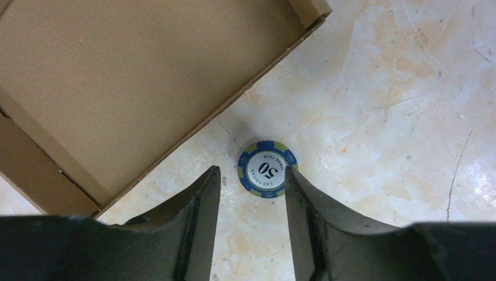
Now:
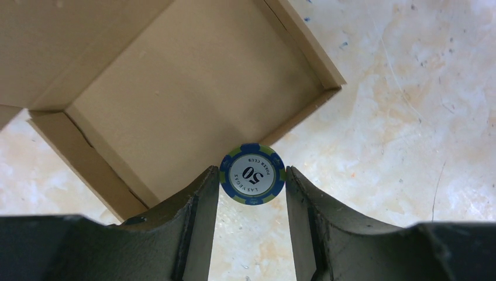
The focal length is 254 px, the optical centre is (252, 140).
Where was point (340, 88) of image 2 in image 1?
[322, 20]
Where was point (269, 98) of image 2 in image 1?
[230, 45]
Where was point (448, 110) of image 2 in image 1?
[482, 57]
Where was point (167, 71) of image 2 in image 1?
[90, 11]
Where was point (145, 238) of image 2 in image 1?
on the gripper
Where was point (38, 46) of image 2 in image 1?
out of view
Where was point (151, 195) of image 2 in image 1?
[91, 179]
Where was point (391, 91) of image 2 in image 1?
[399, 30]
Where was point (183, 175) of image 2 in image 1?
[126, 152]
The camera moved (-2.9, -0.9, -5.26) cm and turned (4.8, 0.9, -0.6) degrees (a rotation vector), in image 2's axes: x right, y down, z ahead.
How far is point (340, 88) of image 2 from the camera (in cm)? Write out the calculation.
Match in image 1: (322, 20)
Lens distortion: small
With the camera's turn undone = (322, 20) rotated by (-4.8, -0.9, 0.6) degrees = (316, 46)
Disparity in y = 46 − 88 = -42 px
Pixels from centre = 46 − 140 = -94 px
Depth = (focal length × move down − pixels from centre × move ahead) ÷ disparity = (254 × (-0.9) − (-94) × (-5.26)) ÷ (-42) = (-228.6 − 494.44) ÷ (-42) = -723.04 ÷ (-42) = 17.2 cm
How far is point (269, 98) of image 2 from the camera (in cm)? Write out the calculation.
Match in image 1: (230, 45)
Lens distortion: small
With the camera's turn undone = (230, 45) rotated by (-4.8, -0.9, 0.6) degrees = (227, 68)
Disparity in x = 227 − 269 = -42 px
Pixels from centre = 227 − 252 = -25 px
Depth = (focal length × move right − pixels from centre × move ahead) ÷ disparity = (254 × (-2.9) − (-25) × (-5.26)) ÷ (-42) = (-736.6 − 131.5) ÷ (-42) = -868.1 ÷ (-42) = 20.7 cm
